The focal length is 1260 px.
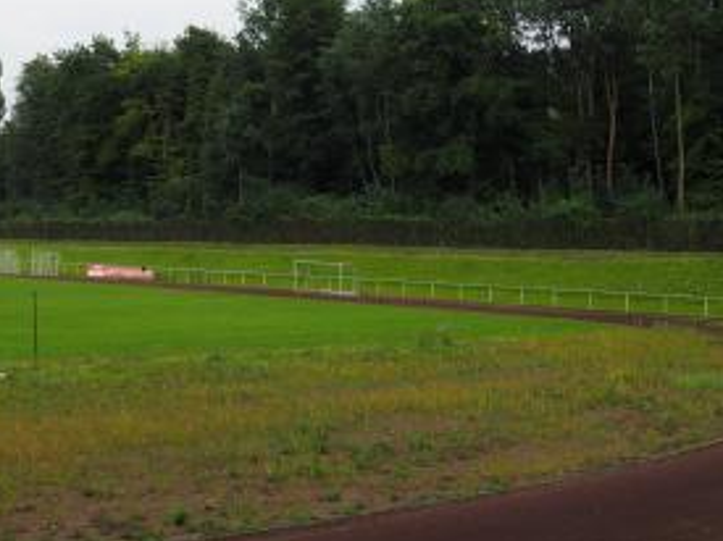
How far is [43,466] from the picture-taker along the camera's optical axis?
17.2m

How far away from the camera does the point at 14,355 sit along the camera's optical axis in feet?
104

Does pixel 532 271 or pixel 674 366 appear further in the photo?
pixel 532 271

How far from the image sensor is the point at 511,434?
2008cm

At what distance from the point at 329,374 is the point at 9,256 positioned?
54467 millimetres

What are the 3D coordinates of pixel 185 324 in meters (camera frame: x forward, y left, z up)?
(40.83, 5.70, -1.75)

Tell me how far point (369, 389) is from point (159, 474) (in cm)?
833

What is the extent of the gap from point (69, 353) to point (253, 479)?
54.8 feet

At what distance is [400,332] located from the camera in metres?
38.7

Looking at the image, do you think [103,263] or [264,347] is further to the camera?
[103,263]

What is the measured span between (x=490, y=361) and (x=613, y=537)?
632 inches

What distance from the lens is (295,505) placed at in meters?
15.3

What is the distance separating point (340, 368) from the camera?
1101 inches

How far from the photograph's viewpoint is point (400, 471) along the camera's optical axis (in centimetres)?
1729

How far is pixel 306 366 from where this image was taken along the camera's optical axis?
28556mm

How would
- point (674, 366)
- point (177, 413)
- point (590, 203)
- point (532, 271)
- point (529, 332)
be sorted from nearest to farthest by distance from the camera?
point (177, 413), point (674, 366), point (529, 332), point (532, 271), point (590, 203)

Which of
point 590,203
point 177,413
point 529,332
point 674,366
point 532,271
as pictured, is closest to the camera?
point 177,413

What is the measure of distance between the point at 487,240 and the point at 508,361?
1521 inches

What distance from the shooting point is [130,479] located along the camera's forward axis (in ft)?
54.4

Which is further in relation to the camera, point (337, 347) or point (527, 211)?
point (527, 211)

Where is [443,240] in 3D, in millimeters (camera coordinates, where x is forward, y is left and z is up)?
(70636, -4541, 1683)

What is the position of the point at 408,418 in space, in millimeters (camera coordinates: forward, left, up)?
(21494, -801, -2523)

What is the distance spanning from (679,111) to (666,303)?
109 ft
